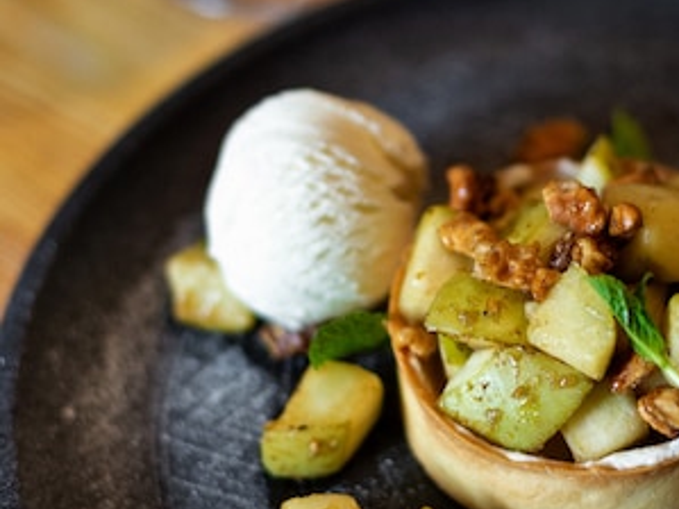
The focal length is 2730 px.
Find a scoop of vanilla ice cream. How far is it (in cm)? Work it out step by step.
Pixel: (312, 205)
Edges: (266, 319), (355, 103)
Apparent size = sqrt((355 - 266)^2 + (319 - 103)^2) = 234 px
Physical size: about 5.0 cm
Distance from the camera = focal length * physical size / apparent size = 2730 * 5.0 / 234 = 58.3 cm
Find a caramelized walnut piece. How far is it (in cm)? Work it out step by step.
Pixel: (491, 253)
Edges: (443, 223), (537, 278)
Apparent size = sqrt((537 - 443)^2 + (278 - 223)^2) = 109 px
Physical size: about 2.2 cm
Distance from the camera = focal length * physical size / apparent size = 2730 * 2.2 / 109 = 55.1 cm
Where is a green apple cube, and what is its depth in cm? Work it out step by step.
Pixel: (514, 396)
Edges: (439, 398), (593, 387)
Apparent size = sqrt((593 - 439)^2 + (398 - 387)^2) = 154 px
Physical size: about 3.0 cm
Distance from the camera = focal length * physical size / apparent size = 2730 * 3.0 / 154 = 53.2 cm
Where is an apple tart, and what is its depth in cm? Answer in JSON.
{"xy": [593, 344], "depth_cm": 52.8}
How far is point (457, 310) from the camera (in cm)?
54.3
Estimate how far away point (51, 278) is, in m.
0.602
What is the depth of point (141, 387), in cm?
59.0
